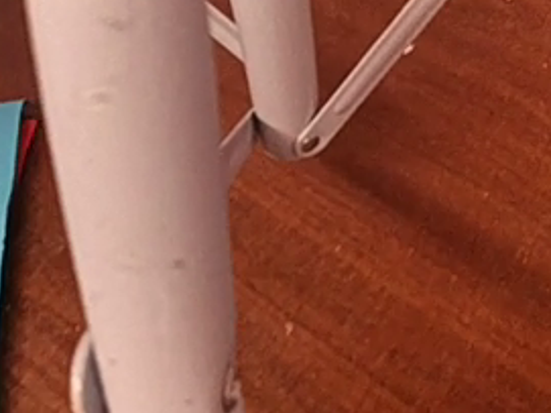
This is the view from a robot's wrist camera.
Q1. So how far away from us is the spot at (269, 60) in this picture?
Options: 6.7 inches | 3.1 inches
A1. 6.7 inches

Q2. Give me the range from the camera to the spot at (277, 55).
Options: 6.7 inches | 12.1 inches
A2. 6.7 inches

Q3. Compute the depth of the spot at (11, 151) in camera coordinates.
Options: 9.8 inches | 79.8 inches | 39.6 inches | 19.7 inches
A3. 9.8 inches

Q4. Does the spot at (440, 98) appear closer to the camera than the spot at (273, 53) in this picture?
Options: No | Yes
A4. No

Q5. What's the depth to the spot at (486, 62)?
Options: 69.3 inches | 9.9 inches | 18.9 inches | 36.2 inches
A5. 9.9 inches

